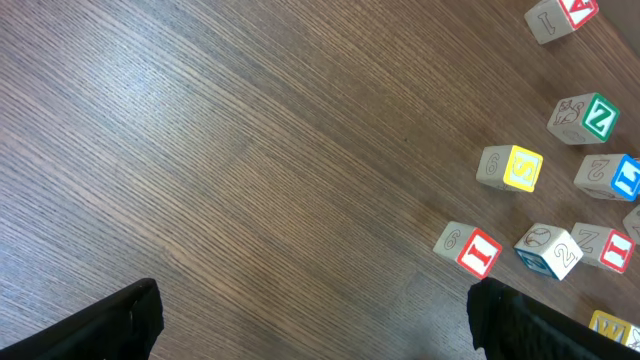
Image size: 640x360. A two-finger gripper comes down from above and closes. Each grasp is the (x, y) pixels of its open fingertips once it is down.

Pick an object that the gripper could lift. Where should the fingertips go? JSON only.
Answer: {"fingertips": [[571, 167], [574, 75]]}

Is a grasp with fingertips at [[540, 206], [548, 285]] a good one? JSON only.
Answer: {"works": true}

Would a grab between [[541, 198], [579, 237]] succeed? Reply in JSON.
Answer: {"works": false, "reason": "misses"}

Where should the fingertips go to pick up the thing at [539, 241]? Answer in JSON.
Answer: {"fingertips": [[520, 272], [555, 224]]}

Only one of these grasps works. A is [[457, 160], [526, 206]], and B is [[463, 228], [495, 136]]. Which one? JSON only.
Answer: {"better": "A", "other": "blocked"}

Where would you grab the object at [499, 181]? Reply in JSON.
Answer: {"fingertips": [[479, 208], [524, 135]]}

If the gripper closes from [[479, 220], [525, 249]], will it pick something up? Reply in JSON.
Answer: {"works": false, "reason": "slips"}

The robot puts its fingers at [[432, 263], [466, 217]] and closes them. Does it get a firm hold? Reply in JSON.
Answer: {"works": true}

